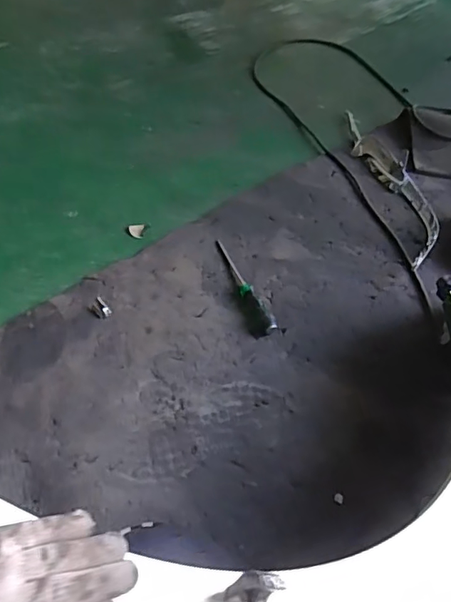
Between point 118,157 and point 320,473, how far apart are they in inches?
34.76

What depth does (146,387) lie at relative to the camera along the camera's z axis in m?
0.848

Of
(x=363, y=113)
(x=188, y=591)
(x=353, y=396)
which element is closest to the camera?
(x=188, y=591)

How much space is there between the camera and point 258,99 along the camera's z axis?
1.444 meters

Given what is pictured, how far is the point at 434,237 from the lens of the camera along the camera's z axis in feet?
3.553

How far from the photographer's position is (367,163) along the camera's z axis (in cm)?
129.0

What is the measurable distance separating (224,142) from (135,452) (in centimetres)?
84.2

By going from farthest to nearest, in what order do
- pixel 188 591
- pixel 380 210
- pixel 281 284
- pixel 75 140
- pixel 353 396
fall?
pixel 75 140 → pixel 380 210 → pixel 281 284 → pixel 353 396 → pixel 188 591

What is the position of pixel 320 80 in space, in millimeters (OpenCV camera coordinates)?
(294, -683, 1527)

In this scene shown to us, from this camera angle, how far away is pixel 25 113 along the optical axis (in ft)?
4.390

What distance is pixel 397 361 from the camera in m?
0.897

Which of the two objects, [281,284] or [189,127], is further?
[189,127]

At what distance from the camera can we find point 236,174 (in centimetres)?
122.6

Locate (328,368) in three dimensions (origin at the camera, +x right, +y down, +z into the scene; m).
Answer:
(0.186, 0.121, 0.895)

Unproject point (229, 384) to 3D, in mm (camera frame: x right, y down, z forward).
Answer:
(7, 144, 863)

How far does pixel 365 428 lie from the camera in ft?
2.703

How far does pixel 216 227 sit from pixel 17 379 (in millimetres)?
504

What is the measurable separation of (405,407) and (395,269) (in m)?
0.330

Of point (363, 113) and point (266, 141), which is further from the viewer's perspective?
point (363, 113)

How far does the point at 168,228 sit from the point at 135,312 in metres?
0.241

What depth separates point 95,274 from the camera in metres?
1.006

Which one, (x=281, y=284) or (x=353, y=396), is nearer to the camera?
(x=353, y=396)

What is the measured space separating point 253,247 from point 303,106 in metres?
0.636
